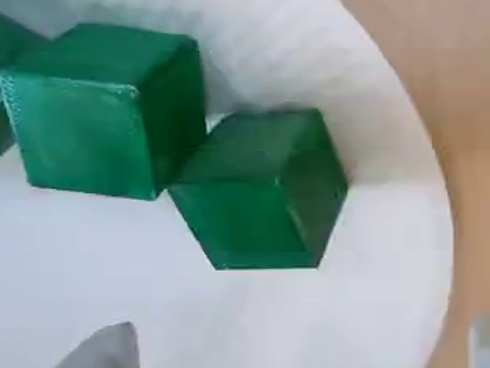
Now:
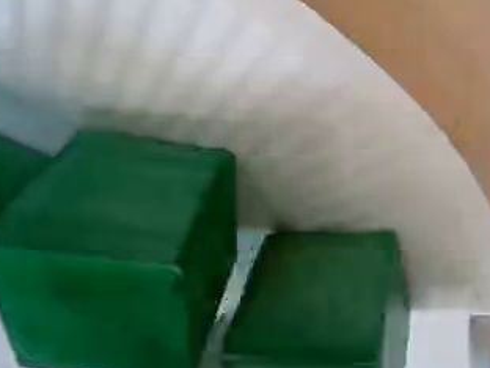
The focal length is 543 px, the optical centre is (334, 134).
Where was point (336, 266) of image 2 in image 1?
[275, 135]
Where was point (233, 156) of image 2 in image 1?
[194, 41]
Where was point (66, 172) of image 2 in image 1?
[67, 47]
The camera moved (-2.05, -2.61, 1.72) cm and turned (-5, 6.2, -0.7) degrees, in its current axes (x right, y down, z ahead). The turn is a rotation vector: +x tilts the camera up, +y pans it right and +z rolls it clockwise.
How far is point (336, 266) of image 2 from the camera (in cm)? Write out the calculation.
Match in image 1: (275, 135)
Lens distortion: small
Corrected for the turn = (275, 135) rotated by (5, -6.2, 0.7) degrees = (215, 86)
Shift in y = 86 − 266 = -180 px
Pixels from centre = 86 − 134 = -48 px
Depth = (focal length × move down − pixels from centre × move ahead) / shift = (543 × (-2.61) − (-48) × 1.72) / (-180) = (-1417.23 − (-82.56)) / (-180) = -1334.67 / (-180) = 7.4 cm
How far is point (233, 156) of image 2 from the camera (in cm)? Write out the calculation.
Match in image 1: (194, 41)
Lens distortion: small
Corrected for the turn = (194, 41) rotated by (5, -6.2, 0.7) degrees = (127, -15)
Shift in y = -15 − 156 = -171 px
Pixels from centre = -15 − 134 = -149 px
Depth = (focal length × move down − pixels from centre × move ahead) / shift = (543 × (-2.61) − (-149) × 1.72) / (-171) = (-1417.23 − (-256.28)) / (-171) = -1160.95 / (-171) = 6.8 cm
